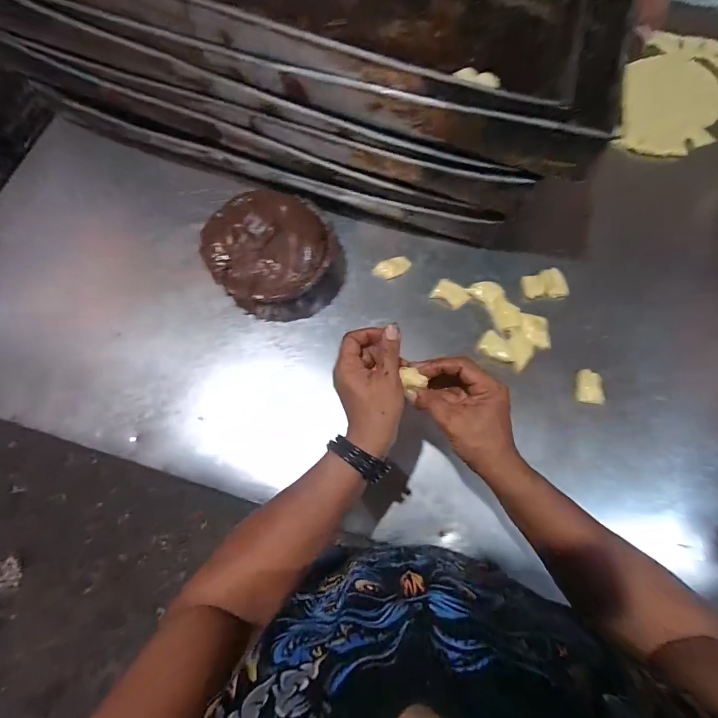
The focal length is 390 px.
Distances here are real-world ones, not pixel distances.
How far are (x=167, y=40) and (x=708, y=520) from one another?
902 mm

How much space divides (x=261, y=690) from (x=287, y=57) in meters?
0.56

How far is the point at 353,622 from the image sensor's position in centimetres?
23.9

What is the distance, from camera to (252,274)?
0.52 metres

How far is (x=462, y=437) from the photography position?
0.35m

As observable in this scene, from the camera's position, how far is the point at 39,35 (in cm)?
53.2

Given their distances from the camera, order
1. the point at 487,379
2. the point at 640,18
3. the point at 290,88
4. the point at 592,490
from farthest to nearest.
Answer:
the point at 640,18 > the point at 592,490 > the point at 290,88 > the point at 487,379

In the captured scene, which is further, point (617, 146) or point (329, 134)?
point (617, 146)

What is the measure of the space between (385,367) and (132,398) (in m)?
0.38

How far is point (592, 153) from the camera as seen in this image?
0.46 m

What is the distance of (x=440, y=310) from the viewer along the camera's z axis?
58.5cm

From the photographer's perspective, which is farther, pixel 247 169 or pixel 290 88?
pixel 247 169

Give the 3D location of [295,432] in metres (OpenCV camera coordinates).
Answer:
(-0.091, 0.106, 0.549)

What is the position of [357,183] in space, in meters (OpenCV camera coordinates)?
(-0.001, -0.259, 0.579)

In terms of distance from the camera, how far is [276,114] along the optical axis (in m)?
0.52

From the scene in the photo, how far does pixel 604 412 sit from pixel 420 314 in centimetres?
29.7

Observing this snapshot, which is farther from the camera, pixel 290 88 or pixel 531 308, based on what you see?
pixel 531 308

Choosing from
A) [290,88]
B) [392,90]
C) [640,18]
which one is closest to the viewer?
[392,90]

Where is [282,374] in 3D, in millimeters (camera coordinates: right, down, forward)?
(-111, 23, 560)

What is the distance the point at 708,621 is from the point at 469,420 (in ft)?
0.79

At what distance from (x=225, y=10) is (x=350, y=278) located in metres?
0.33

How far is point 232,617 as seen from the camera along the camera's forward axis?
0.28m

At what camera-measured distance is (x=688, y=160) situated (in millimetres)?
750
